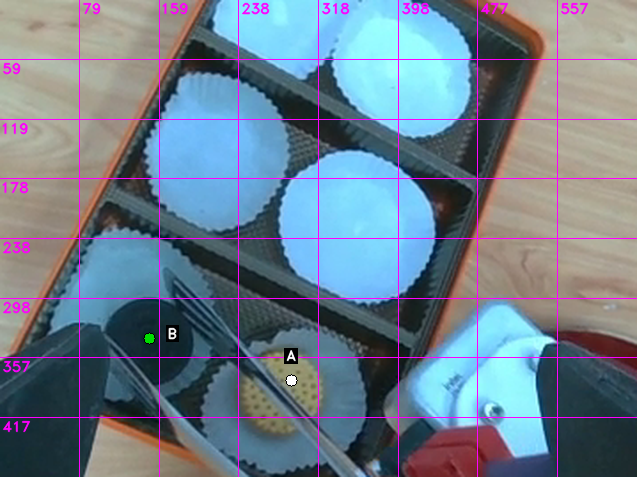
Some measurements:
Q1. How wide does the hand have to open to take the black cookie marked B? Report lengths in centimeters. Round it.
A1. 5

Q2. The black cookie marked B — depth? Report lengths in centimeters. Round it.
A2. 42

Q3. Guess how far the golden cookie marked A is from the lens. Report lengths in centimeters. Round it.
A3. 44

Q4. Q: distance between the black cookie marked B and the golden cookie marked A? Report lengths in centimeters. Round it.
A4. 8

